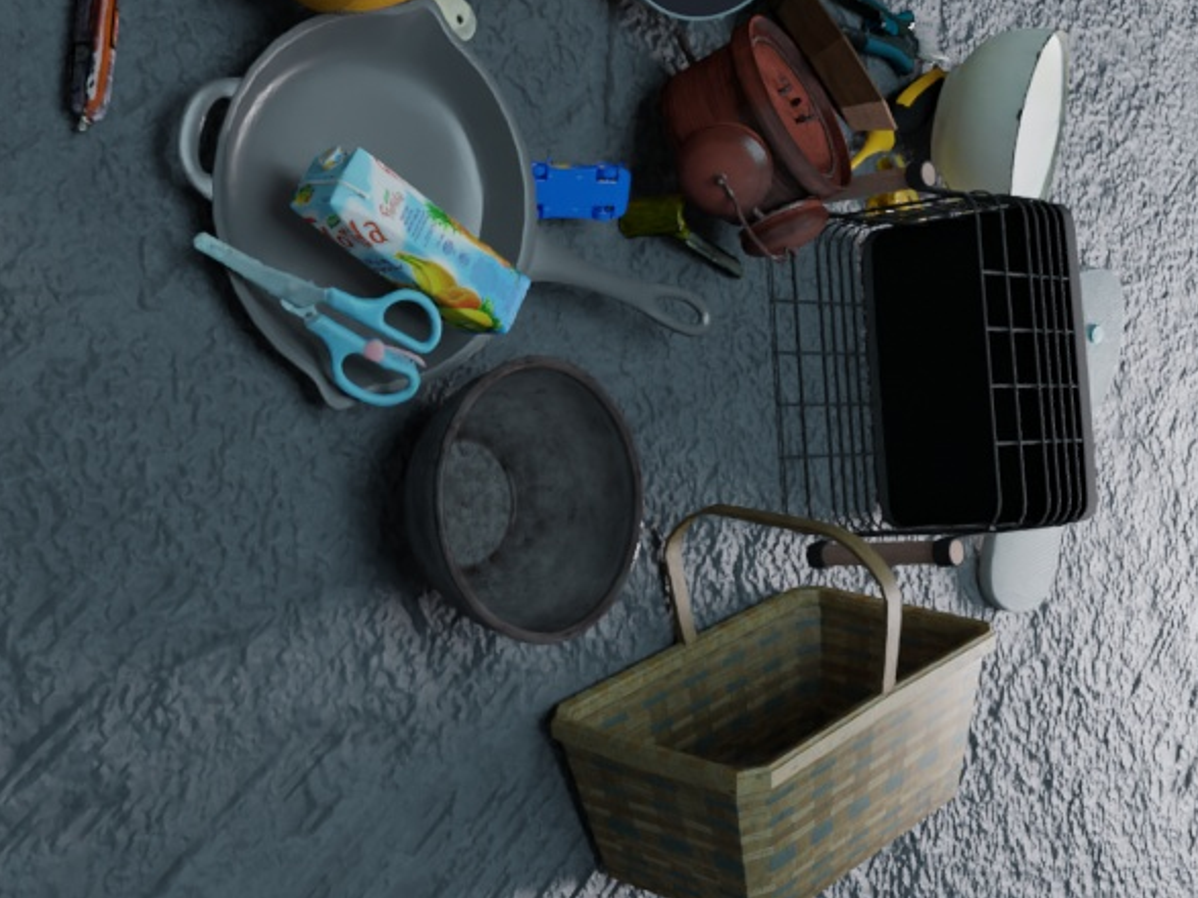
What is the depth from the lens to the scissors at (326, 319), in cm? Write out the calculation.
Opposite edges: (196, 251), (440, 316)
Actual size across the line of sight ≈ 12.1 cm
Size in the image = √((440 - 196)² + (316 - 251)²) = 253 px
Focal length ≈ 1870 px
Distance = focal length · actual size / size in the image = 1870 · 12.1 / 253 = 89.4 cm
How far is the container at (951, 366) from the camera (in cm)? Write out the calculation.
Opposite edges: (930, 199), (930, 536)
Actual size across the line of sight ≈ 21.3 cm
Size in the image = 536 - 199 = 337 px
Distance = focal length · actual size / size in the image = 1870 · 21.3 / 337 = 118.2 cm
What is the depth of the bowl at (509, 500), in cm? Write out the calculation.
Opposite edges: (529, 356), (529, 642)
Actual size across the line of sight ≈ 14.8 cm
Size in the image = 642 - 356 = 286 px
Distance = focal length · actual size / size in the image = 1870 · 14.8 / 286 = 96.8 cm
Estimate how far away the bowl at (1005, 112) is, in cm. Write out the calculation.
Opposite edges: (1011, 29), (1011, 195)
Actual size across the line of sight ≈ 11.9 cm
Size in the image = 195 - 29 = 166 px
Distance = focal length · actual size / size in the image = 1870 · 11.9 / 166 = 134.1 cm
